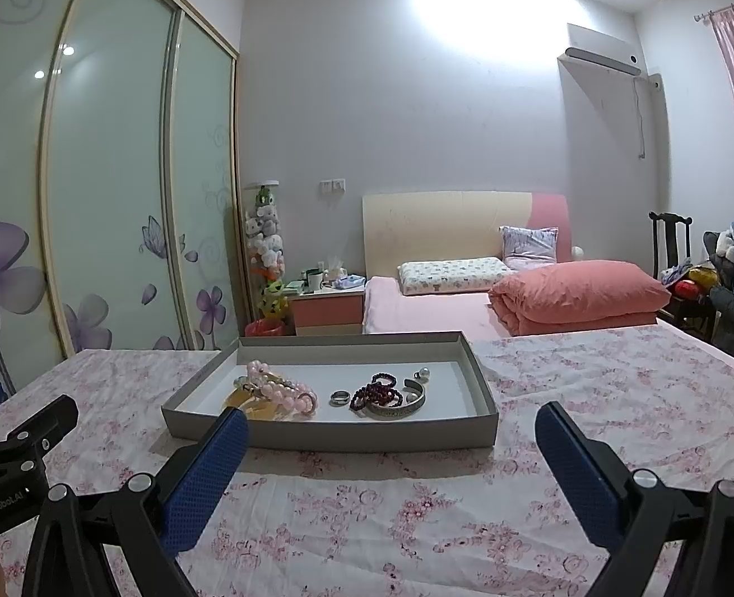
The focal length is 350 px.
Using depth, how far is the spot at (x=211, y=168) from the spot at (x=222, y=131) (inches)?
13.5 in

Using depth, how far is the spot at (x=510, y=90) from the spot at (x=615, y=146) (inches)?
39.6 in

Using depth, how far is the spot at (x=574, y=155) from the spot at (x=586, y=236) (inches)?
25.2 in

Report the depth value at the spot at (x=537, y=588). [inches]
5.1 in

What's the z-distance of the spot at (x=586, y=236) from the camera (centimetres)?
225.9 cm

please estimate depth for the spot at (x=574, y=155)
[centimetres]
212.9 cm

